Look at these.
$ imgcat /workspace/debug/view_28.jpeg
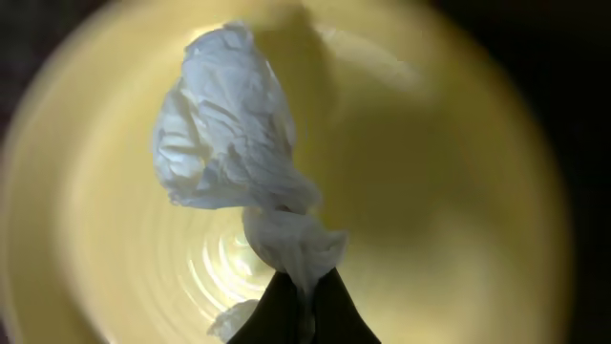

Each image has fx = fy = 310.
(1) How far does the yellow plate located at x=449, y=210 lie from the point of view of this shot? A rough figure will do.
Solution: 11 centimetres
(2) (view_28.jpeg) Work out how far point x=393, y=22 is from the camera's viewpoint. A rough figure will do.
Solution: 11 centimetres
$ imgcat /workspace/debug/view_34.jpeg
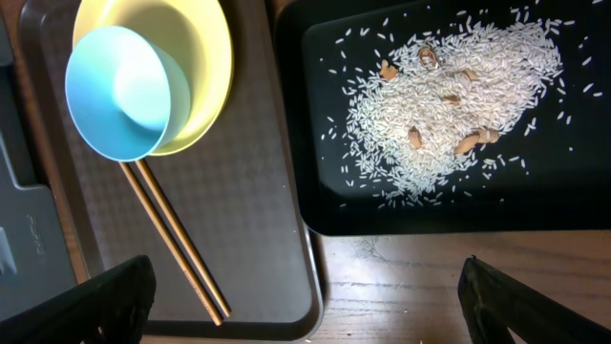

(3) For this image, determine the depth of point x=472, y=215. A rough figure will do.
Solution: 25 centimetres
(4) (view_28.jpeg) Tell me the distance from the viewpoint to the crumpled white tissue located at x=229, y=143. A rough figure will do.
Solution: 10 centimetres
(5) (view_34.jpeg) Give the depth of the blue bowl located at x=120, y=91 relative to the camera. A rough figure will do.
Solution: 33 centimetres
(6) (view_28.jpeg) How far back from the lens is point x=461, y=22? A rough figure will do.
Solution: 11 centimetres
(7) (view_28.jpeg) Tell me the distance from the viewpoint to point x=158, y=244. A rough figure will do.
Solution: 12 centimetres
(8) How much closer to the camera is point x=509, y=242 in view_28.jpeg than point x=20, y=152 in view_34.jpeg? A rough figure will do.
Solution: 27 centimetres
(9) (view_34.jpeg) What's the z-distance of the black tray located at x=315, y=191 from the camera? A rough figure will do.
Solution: 29 centimetres
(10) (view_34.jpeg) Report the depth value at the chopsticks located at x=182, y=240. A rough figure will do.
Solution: 35 centimetres
